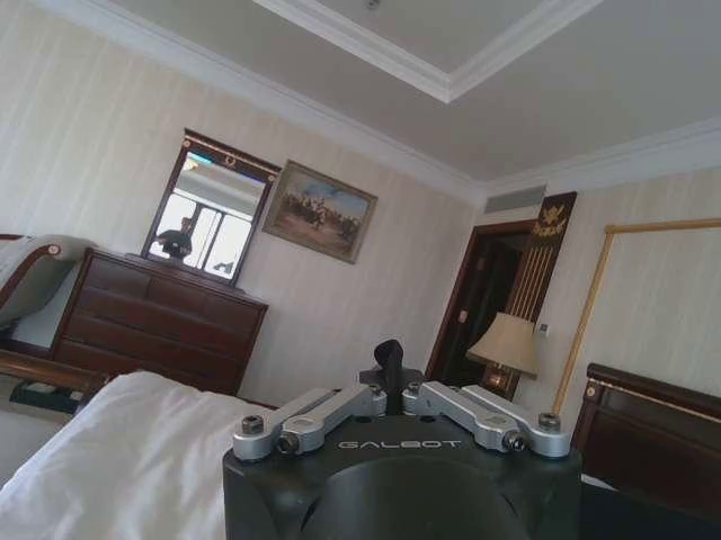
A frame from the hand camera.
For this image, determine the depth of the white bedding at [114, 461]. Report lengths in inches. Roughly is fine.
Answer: 34 in
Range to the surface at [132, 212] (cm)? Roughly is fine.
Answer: 316 cm
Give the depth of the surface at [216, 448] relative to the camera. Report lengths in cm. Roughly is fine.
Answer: 109 cm
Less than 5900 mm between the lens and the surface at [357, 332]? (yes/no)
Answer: yes
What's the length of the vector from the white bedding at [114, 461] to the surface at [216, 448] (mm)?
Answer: 265 mm
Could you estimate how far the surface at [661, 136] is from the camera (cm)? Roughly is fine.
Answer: 243 cm
